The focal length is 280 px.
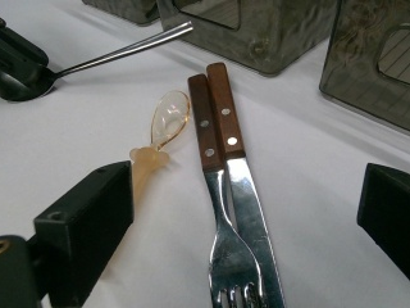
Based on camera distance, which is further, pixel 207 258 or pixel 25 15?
pixel 25 15

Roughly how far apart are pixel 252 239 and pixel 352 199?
0.059 metres

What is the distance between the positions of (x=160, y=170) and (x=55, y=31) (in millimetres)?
281

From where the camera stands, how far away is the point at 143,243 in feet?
0.478

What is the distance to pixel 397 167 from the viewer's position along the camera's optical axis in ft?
0.508

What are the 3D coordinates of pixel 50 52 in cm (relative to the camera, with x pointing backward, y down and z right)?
(-31.0, -11.0, -16.8)

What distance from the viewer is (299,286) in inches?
4.77

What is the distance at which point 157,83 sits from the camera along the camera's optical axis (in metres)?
0.242

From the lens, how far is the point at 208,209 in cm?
15.3

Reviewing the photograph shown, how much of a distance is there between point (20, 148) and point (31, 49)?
9.7cm

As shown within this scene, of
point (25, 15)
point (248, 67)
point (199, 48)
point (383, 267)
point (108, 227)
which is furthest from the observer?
point (25, 15)

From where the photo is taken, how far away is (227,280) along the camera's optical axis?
0.415 ft

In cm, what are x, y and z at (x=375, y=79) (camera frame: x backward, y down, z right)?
(-16.7, -4.7, 10.5)

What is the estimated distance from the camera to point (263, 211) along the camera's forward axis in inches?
5.86

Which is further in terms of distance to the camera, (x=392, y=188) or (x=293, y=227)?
(x=293, y=227)

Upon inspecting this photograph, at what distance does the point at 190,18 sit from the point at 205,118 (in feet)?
0.399

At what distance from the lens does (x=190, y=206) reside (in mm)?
156
